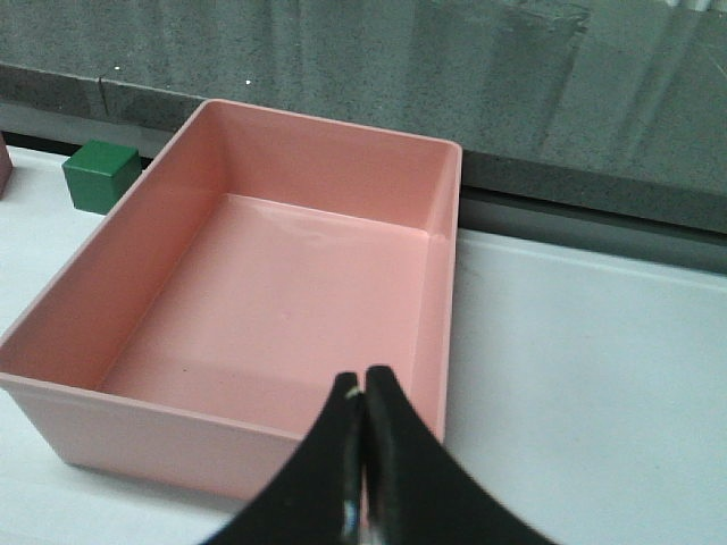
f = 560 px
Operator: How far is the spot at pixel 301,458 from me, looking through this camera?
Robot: 3.2 in
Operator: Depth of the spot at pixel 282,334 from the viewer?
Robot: 17.7 in
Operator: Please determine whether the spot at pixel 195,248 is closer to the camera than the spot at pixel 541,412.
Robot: No
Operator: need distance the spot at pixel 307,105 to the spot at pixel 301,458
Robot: 19.8 in
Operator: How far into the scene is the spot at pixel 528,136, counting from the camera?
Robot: 21.8 in
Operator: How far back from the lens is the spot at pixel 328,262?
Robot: 20.4 in
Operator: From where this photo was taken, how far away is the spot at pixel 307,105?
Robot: 21.5 in
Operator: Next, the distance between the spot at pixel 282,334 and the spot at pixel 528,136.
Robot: 12.2 in
